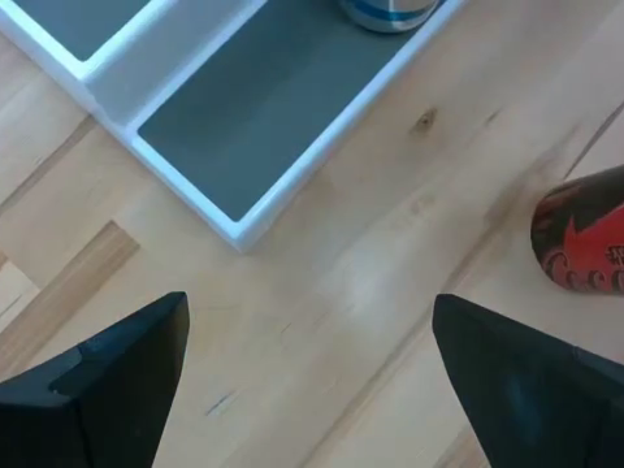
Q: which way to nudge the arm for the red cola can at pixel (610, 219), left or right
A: right
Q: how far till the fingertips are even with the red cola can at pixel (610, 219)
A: 3.0 in
